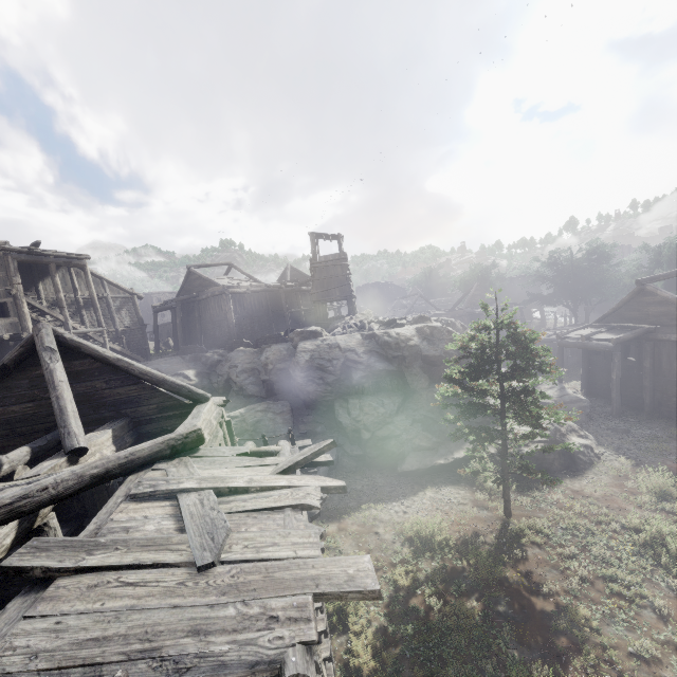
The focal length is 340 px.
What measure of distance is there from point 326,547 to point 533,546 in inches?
270

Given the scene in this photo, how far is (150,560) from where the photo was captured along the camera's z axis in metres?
3.74

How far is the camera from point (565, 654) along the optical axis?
778cm

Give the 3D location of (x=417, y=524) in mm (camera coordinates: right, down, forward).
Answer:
(2716, 6397, 11664)

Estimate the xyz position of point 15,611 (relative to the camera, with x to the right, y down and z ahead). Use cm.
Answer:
(-303, 257, 318)

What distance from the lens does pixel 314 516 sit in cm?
1012

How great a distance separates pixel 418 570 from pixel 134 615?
9765mm

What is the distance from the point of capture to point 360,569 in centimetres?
384

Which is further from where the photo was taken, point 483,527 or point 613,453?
point 613,453

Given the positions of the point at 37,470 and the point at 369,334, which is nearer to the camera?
the point at 37,470

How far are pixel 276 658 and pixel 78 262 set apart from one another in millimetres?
29866

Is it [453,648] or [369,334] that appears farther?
[369,334]

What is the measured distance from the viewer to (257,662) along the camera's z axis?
111 inches

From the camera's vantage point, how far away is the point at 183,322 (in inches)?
1407

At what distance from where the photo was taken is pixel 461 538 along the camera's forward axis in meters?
11.6

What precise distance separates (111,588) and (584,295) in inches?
2091

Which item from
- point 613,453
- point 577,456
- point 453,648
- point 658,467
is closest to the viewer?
point 453,648

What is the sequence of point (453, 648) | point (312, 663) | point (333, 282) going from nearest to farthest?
point (312, 663)
point (453, 648)
point (333, 282)

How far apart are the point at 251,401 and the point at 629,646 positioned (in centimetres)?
2036

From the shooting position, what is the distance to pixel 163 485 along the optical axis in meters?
5.32

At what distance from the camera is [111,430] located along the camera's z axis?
9594 millimetres

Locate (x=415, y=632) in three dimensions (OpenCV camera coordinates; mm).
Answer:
(1954, 7479, 8625)

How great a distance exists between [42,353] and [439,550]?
13.4 metres
